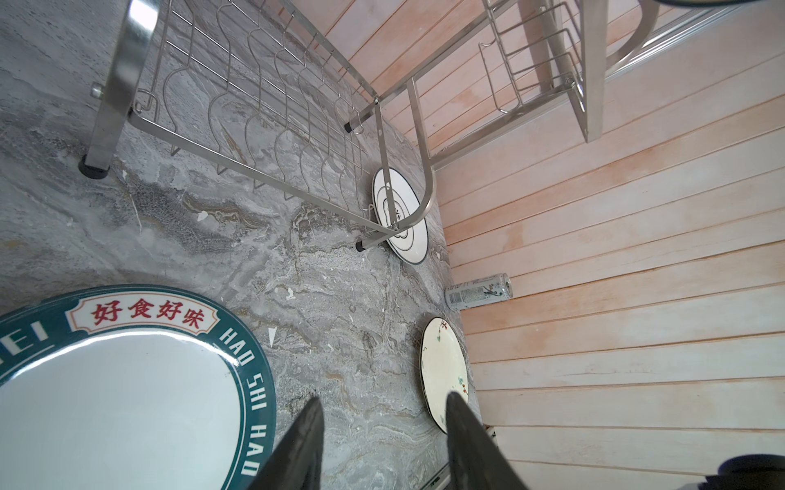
What is the forward (approach-axis) distance from the jaw tips to the teal-lettered plate at (x=137, y=388)?
A) 1.4 in
B) 3.1 in
C) 6.7 in
D) 0.7 in
=> B
What side-to-side motion aligns the claw with the teal-lettered plate at (x=137, y=388)?
A) right by 7.1 in
B) left by 7.1 in
=> B
